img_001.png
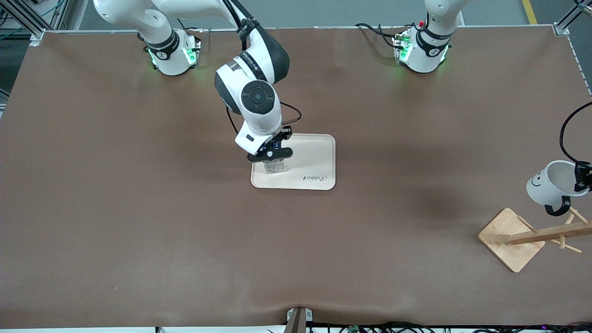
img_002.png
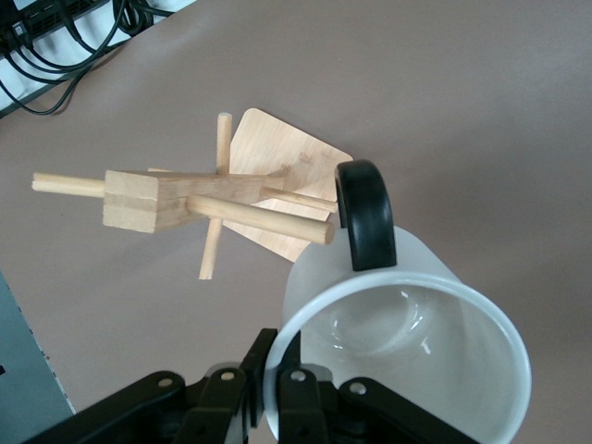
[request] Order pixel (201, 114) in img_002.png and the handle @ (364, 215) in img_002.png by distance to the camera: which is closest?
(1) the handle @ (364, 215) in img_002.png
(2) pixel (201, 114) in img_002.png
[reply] (1)
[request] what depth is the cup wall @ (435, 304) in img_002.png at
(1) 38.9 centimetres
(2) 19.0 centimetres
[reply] (2)
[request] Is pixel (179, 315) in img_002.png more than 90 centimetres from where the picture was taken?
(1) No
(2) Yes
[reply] (1)
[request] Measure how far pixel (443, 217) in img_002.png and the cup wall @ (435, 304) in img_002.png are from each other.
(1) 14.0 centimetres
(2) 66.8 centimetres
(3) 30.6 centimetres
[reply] (3)
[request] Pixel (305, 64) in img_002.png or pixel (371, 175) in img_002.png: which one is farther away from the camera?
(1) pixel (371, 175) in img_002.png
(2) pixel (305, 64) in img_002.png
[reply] (2)
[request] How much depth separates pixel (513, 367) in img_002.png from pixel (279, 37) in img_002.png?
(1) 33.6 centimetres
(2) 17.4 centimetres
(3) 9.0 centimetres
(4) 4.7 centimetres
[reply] (1)
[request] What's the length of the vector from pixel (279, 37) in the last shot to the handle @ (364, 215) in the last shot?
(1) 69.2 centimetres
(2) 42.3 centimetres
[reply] (2)
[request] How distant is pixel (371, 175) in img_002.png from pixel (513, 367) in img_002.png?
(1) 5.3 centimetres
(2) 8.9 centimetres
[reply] (2)
